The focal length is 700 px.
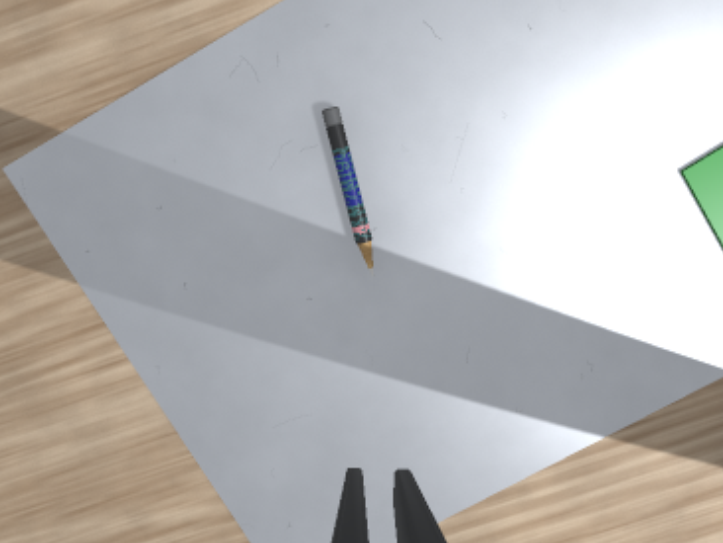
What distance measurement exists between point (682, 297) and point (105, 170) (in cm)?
35.0

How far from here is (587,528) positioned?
46.8cm

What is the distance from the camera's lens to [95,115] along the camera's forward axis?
1.289ft

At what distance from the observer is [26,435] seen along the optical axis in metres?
0.440

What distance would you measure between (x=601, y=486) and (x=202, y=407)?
257mm

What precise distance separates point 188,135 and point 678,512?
1.271ft

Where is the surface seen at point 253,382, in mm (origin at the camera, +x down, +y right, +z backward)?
(67, -66, -435)

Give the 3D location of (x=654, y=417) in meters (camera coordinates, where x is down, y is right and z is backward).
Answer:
(0.091, 0.183, -0.450)

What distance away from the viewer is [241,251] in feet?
1.362

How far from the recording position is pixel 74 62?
1.268 feet

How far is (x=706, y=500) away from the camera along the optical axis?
466 millimetres

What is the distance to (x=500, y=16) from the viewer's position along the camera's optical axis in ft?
1.270

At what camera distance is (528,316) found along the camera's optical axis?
1.412 ft
